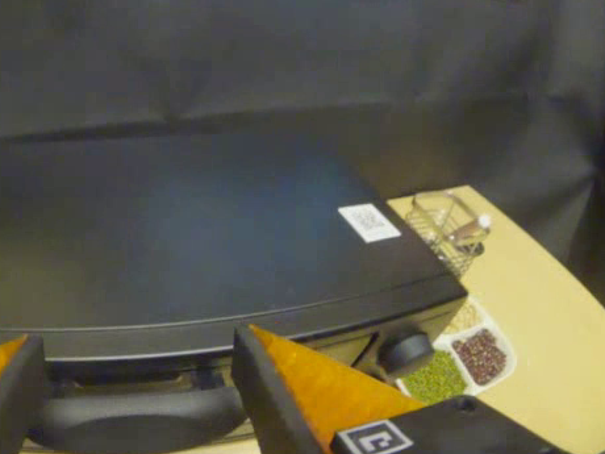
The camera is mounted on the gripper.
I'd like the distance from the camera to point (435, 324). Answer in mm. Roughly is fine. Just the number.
250

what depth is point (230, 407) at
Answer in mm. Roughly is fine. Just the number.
163

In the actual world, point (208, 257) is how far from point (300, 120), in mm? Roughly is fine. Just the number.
358

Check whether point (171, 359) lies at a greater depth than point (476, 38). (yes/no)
no

